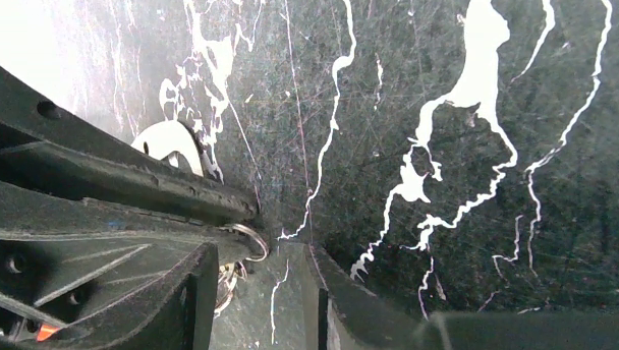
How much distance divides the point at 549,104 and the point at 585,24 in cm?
1.4

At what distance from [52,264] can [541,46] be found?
6.26 inches

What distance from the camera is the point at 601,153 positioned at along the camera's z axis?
8.0 cm

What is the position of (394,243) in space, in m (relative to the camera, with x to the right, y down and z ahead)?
(0.023, 0.019, 0.123)

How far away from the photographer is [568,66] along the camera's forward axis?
80mm

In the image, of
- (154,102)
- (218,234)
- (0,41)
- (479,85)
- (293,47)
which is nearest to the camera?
(479,85)

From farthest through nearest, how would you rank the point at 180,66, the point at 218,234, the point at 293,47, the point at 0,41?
the point at 0,41 → the point at 180,66 → the point at 218,234 → the point at 293,47

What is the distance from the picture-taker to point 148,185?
0.494 feet

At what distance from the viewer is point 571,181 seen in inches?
3.34

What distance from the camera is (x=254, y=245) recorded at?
0.549 ft

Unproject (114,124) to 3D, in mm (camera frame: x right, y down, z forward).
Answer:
(-124, -32, 274)

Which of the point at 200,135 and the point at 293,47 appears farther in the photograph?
the point at 200,135

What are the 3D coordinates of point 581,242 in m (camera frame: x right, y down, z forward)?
(0.052, 0.013, 0.086)

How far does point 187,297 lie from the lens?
0.102 m

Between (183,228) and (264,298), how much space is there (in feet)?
0.195

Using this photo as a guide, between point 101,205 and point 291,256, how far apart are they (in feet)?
0.227

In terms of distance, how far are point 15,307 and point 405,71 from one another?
15.1 cm

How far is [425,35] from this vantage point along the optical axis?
0.325 ft

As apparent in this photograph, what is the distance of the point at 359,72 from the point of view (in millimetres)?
116

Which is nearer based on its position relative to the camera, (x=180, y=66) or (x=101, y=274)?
(x=101, y=274)

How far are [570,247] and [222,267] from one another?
0.158 meters

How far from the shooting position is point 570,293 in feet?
0.297

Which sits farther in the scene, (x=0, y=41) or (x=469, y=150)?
(x=0, y=41)
